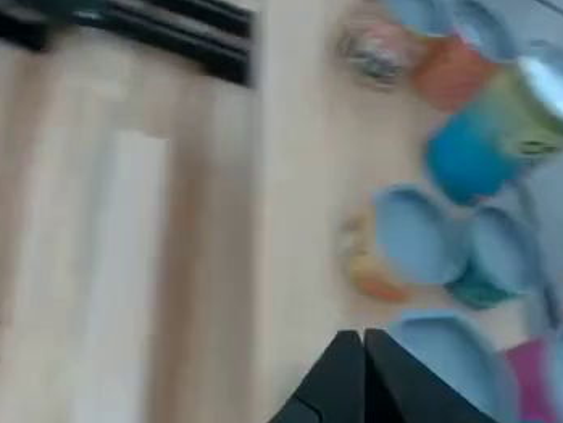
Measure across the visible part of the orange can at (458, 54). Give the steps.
Actual size ~ 7.9 cm
Edge pixels: (420, 94), (497, 16)
Apparent size = sqrt((497 - 420)**2 + (94 - 16)**2) = 110 px
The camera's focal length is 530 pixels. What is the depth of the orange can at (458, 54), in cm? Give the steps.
Depth = focal length * actual size / apparent size = 530 * 7.9 / 110 = 38.1 cm
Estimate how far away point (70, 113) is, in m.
0.419
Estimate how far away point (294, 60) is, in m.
0.351
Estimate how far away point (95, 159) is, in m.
0.416
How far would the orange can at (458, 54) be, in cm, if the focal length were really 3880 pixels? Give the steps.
Depth = focal length * actual size / apparent size = 3880 * 7.9 / 110 = 278.7 cm
